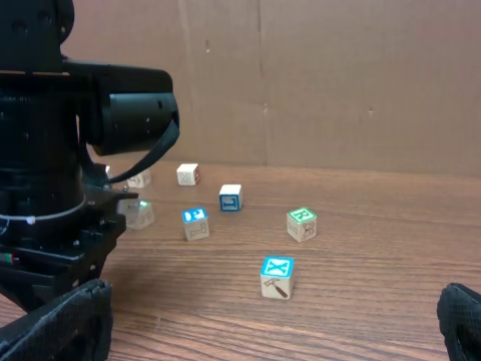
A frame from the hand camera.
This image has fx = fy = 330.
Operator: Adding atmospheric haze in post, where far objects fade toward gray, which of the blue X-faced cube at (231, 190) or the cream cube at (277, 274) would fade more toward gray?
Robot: The blue X-faced cube
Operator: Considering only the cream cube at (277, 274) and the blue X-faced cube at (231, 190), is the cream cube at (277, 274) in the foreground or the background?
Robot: The foreground
